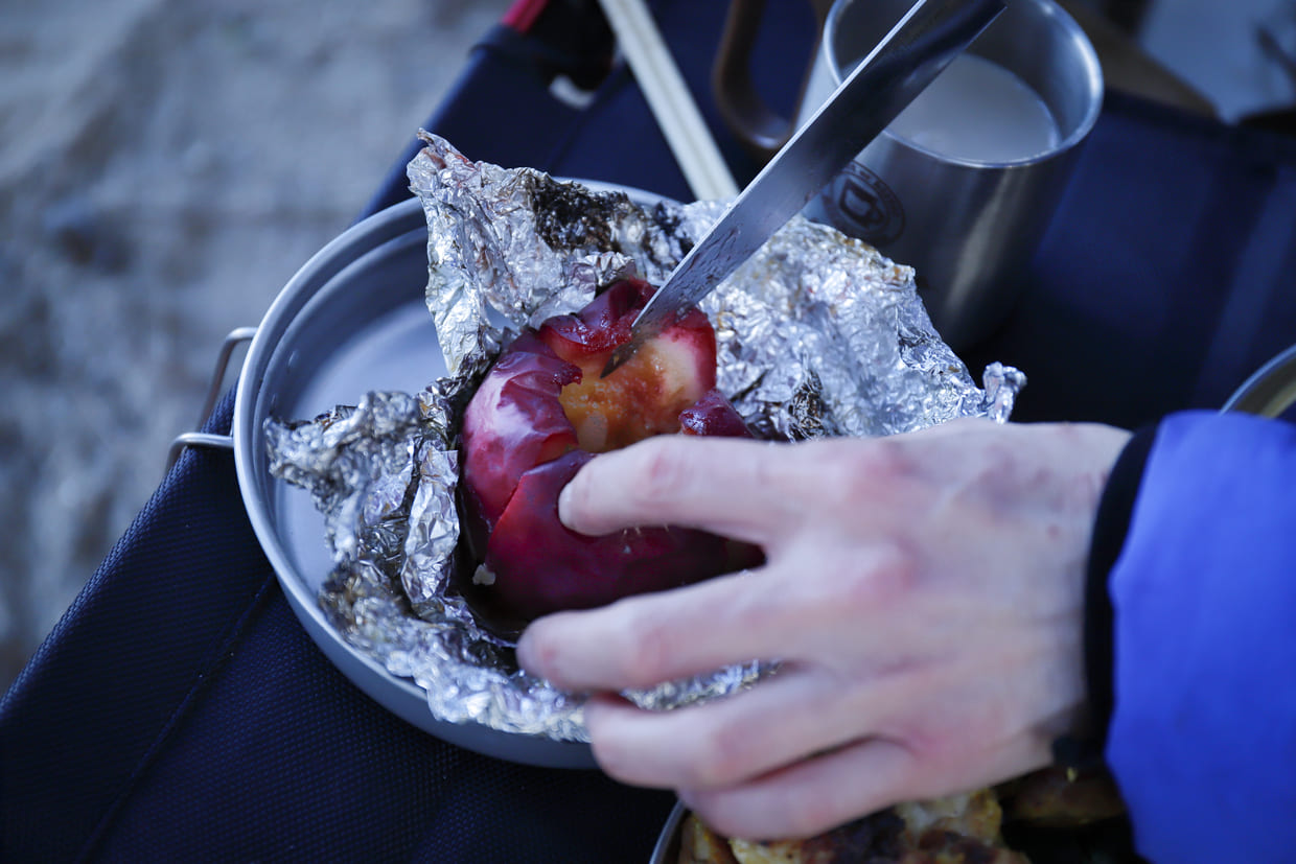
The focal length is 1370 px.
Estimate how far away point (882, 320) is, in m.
0.36
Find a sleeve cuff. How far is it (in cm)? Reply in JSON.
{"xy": [1101, 603], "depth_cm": 25.2}
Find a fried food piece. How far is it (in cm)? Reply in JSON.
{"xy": [1062, 798], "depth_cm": 27.8}
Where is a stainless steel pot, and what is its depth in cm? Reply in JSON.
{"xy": [318, 374], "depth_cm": 37.1}
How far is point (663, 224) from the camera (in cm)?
37.0
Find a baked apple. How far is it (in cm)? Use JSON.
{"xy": [568, 434], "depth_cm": 31.7}
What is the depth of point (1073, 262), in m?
0.43
